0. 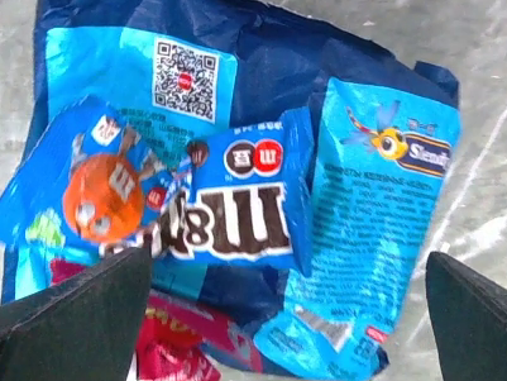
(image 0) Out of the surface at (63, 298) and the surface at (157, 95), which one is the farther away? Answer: The surface at (157, 95).
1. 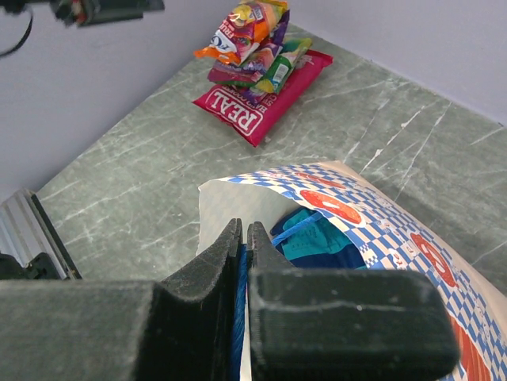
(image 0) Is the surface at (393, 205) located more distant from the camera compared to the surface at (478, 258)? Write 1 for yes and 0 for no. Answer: 0
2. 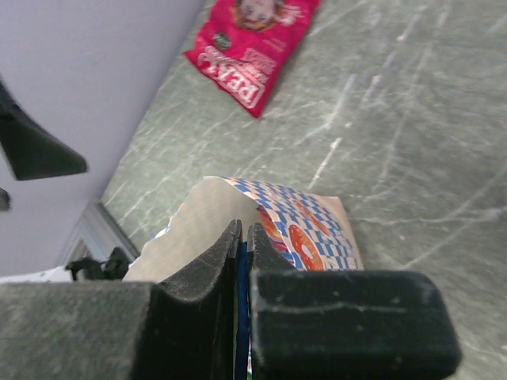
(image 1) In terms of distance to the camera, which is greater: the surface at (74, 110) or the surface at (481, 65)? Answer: The surface at (74, 110).
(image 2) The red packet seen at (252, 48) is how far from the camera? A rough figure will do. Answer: 559 mm.
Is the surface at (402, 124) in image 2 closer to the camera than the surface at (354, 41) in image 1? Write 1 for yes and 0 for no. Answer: 1
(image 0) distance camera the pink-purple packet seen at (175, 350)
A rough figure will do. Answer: 196 mm.
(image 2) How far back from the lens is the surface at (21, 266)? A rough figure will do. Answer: 817 mm.
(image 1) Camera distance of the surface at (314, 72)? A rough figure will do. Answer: 611 mm.
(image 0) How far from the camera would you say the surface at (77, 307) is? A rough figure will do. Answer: 109 mm.
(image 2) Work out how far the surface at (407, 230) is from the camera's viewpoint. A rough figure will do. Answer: 429 mm.
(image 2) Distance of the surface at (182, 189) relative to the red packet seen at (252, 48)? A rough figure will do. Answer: 321 mm.
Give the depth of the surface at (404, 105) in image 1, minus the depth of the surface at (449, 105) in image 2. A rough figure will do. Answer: 147 mm.
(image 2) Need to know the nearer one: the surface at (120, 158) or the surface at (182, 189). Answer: The surface at (182, 189).
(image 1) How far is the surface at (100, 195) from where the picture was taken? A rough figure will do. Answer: 649 mm.
